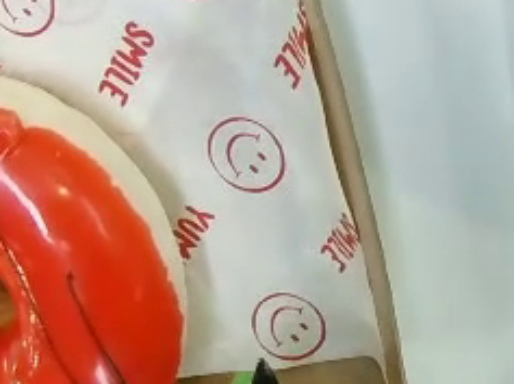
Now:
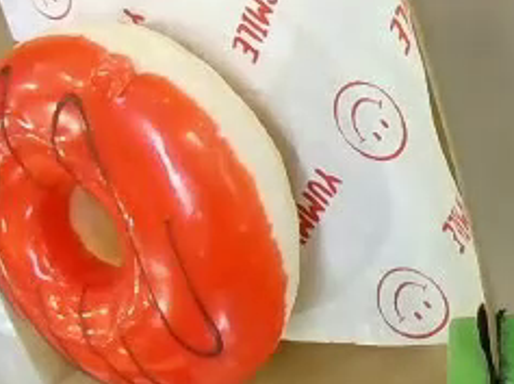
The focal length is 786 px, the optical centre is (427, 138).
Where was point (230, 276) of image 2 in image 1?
moved
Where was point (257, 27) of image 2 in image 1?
moved
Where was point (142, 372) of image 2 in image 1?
moved
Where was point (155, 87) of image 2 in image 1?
moved
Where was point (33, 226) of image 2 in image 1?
moved
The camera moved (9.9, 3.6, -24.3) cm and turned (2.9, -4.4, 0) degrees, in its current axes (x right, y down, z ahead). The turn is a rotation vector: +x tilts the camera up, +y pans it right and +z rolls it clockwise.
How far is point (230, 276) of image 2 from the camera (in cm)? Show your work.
Match in image 1: it moved, so can't triangulate
Depth by eye ≈ 15.0 cm
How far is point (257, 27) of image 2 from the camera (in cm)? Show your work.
Match in image 1: it moved, so can't triangulate
Depth by eye ≈ 15.7 cm
